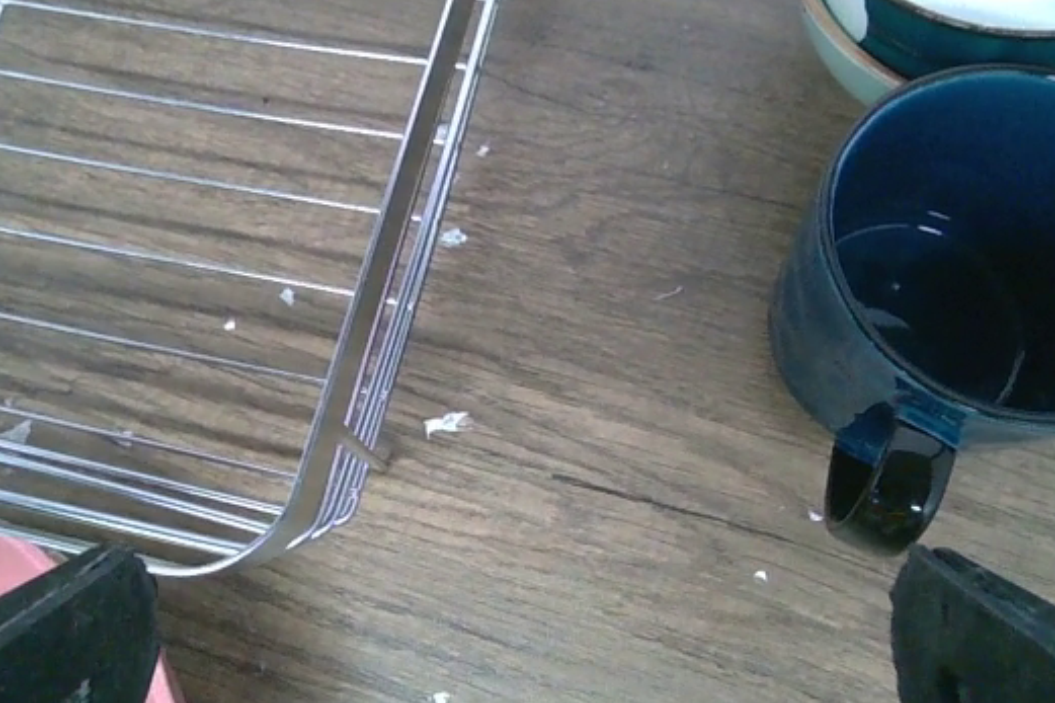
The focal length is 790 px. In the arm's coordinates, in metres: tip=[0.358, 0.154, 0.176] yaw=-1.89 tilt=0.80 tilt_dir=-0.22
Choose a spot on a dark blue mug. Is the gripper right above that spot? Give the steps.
Dark blue mug: at (970, 284)
Spot straight below the gripper: (570, 602)
Offset right in the picture ≈ 0.130 m
Offset up in the picture ≈ 0.097 m
Picture right, in the arm's axes = (cos(yaw), sin(yaw)) = (cos(-1.89), sin(-1.89)) = (-0.314, -0.949)
Picture up, in the arm's axes = (-sin(yaw), cos(yaw)) = (0.949, -0.314)
Move = offset right · picture right + offset up · picture up = 0.130 · (-0.314, -0.949) + 0.097 · (0.949, -0.314) = (0.051, -0.154) m
New position = tip + move = (0.358, 0.154) + (0.051, -0.154) = (0.409, 0.000) m
Length of the move = √(0.051² + (-0.154)²) = 0.162 m
Lined up (within 0.02 m)? 0.162 ≥ 0.02, so no
